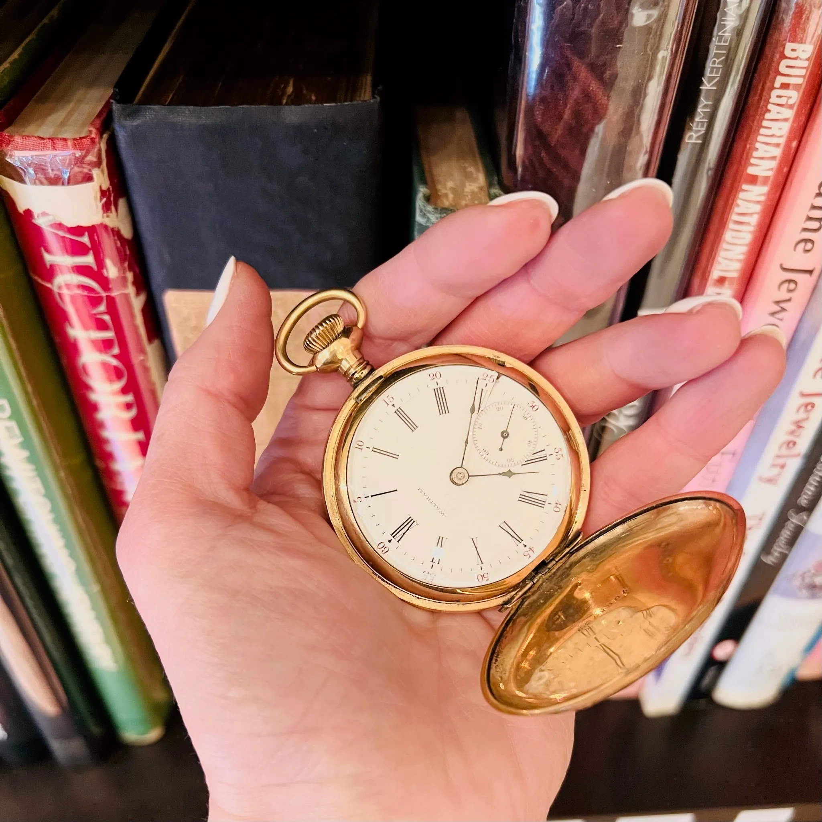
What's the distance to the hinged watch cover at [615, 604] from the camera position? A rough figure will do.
The distance between the lens and the hinged watch cover at [615, 604] is 8 in.
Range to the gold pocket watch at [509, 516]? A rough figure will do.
The range from the camera to the gold pocket watch at [509, 516] is 8 in.
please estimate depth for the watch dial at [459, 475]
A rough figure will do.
Relative to the camera, the watch dial at [459, 475] sits at a depth of 8 in.
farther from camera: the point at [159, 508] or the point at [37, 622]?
Between the point at [159, 508] and the point at [37, 622], the more distant from the lens is the point at [37, 622].
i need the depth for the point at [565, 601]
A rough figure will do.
The depth of the point at [565, 601] is 8 in.
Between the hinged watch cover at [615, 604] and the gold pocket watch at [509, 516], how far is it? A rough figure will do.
The distance separating the gold pocket watch at [509, 516] and the hinged watch cover at [615, 604] is roughly 1 in.
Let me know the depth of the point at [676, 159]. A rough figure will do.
Along the camera's viewing axis, the point at [676, 159] is 7 in out.
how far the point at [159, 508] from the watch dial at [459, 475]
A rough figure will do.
The actual distance between the point at [159, 508] and the watch dial at [459, 475] is close to 2 in.
